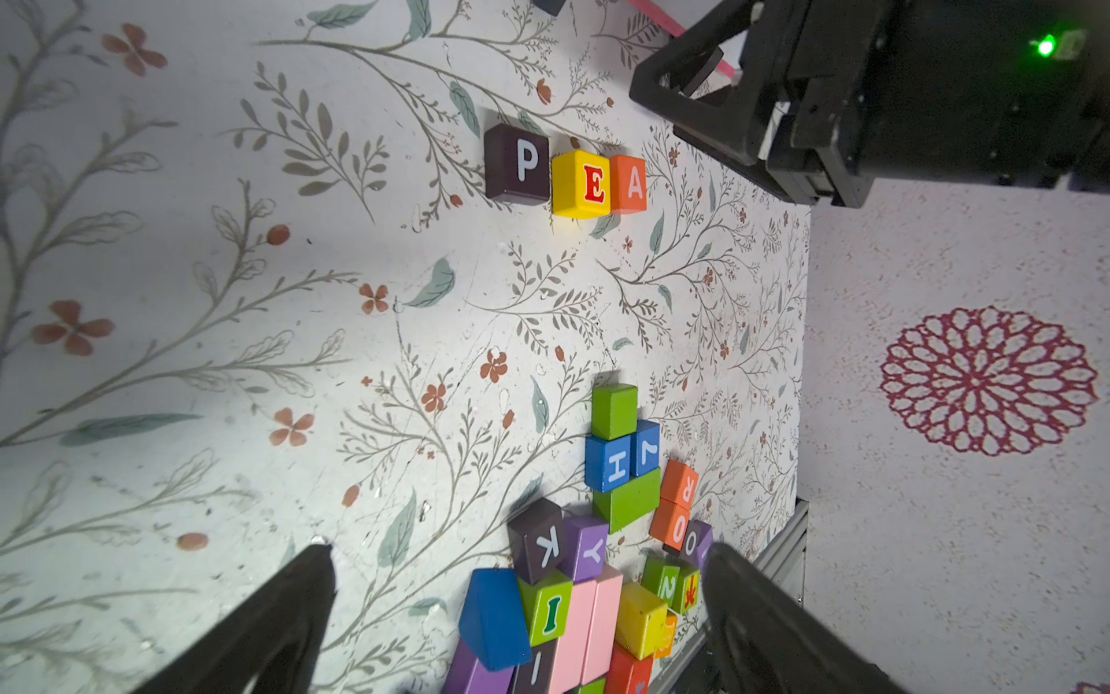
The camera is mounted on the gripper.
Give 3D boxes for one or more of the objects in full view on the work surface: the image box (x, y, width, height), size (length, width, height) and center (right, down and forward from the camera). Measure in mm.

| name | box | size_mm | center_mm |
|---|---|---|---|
| blue block | [459, 569, 73, 103] | [33, 29, 25] | [-30, 129, 198] |

